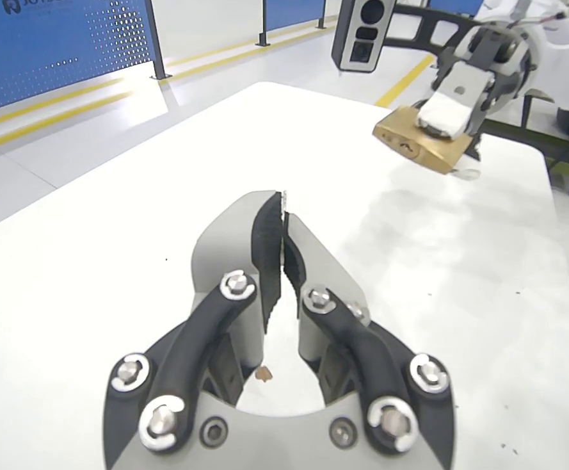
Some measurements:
### How much further from the lens than pixel (32, 376) is pixel (8, 9)? I need it in centimetres.
120.6 centimeters

### Estimate depth: pixel (338, 181). I need it in centimetres.
42.7 centimeters

### Is pixel (175, 192) or is pixel (379, 452) the farther one from the camera?
pixel (175, 192)

### Estimate the real-world distance between pixel (379, 452) and pixel (127, 259). I need it in centimetres.
30.9 centimeters

